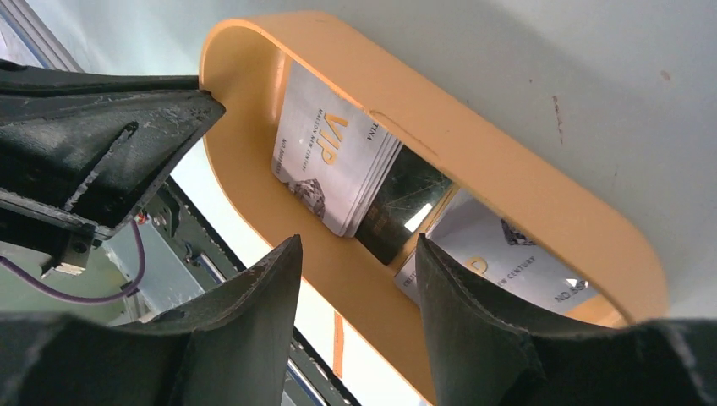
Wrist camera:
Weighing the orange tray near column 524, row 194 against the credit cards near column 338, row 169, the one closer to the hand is the credit cards.
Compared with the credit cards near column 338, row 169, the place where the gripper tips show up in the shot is lower.
